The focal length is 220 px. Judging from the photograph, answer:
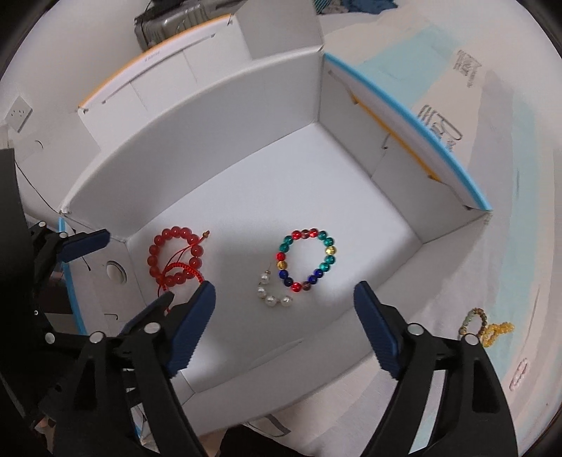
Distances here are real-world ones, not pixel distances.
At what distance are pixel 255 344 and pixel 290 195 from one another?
17.2cm

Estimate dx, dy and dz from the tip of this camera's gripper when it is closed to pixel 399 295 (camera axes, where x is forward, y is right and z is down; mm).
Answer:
(20, 88, 16)

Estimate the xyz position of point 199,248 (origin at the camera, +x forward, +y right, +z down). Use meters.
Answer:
(0.228, -0.098, 0.021)

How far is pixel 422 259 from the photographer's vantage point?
18.3 cm

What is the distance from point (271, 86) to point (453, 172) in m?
0.194

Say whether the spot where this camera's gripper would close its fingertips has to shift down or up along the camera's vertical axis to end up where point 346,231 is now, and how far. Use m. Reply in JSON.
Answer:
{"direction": "up", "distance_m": 0.034}

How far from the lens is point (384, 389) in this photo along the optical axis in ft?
0.611

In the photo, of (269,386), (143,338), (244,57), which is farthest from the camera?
(244,57)

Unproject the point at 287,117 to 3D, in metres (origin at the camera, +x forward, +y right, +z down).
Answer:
(0.249, 0.000, -0.140)

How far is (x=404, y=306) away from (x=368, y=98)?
0.184m

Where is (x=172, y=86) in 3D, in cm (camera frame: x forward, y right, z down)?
(29.0, -20.7, -25.8)

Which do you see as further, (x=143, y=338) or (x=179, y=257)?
(x=179, y=257)

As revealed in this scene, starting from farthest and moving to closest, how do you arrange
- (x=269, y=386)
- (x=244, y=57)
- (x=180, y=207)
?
(x=244, y=57), (x=180, y=207), (x=269, y=386)

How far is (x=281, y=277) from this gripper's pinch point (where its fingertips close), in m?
0.091

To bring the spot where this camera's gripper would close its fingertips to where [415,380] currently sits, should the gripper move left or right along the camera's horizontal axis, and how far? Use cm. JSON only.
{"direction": "right", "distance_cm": 3.8}

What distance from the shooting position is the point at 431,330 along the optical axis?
0.205m

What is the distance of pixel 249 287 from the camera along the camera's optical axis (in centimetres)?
22.3

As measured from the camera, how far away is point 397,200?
0.759ft

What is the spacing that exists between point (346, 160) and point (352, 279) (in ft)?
0.491

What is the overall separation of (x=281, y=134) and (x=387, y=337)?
0.267 m

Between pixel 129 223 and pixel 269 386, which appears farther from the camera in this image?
pixel 129 223

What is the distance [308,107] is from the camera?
249 millimetres

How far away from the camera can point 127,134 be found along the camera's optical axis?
0.292 m

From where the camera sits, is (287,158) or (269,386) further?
(287,158)

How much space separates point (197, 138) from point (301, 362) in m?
0.231

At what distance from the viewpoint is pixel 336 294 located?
0.716ft

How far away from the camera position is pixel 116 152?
14.5 cm
